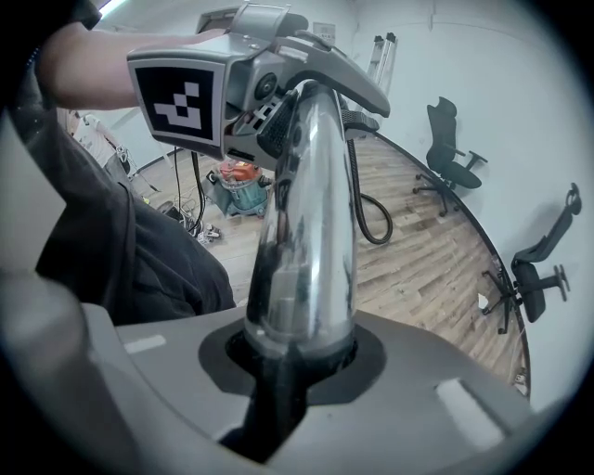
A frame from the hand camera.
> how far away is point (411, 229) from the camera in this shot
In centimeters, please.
Approximately 100.8 centimeters.
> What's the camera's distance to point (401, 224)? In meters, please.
1.047 meters.
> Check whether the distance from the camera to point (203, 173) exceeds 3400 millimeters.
no
